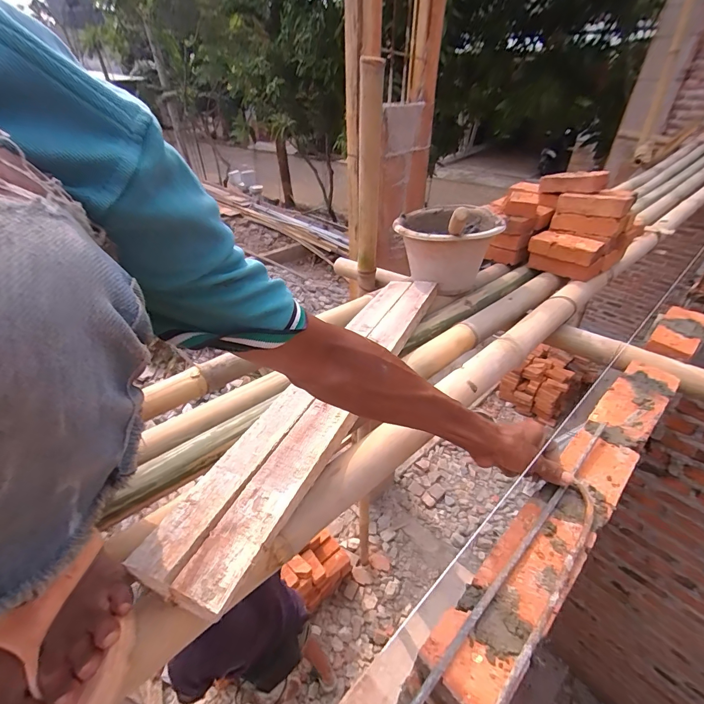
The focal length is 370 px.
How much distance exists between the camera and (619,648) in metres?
1.554

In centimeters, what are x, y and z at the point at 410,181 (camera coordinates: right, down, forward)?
(23.9, -69.8, 150.4)

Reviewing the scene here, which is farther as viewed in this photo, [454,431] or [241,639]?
[241,639]

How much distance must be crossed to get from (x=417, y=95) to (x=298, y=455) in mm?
1432

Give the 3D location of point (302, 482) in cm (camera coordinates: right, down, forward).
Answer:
(-5.7, 15.0, 42.1)

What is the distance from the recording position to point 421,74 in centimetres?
131.4

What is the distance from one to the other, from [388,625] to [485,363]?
2.000 m

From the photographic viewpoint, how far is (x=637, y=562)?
1332mm

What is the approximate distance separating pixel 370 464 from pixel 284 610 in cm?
108.4

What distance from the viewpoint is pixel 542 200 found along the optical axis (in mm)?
1036

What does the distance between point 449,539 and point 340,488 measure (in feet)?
7.640

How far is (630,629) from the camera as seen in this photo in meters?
1.475

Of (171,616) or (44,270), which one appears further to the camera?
(171,616)

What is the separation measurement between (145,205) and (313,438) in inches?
14.18

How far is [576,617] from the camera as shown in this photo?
5.475 feet

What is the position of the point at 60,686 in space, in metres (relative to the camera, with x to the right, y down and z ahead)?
(-0.226, 0.260, 0.284)

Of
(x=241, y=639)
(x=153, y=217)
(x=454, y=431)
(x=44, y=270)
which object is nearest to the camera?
(x=44, y=270)

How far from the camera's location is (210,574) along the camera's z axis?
1.110 ft

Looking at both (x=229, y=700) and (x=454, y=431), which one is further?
(x=229, y=700)

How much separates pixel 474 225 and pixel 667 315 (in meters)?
0.510

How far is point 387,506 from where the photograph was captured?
8.222 feet

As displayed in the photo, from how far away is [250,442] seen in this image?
47.3cm

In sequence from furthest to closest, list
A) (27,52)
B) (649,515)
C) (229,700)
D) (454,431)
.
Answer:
1. (229,700)
2. (649,515)
3. (454,431)
4. (27,52)
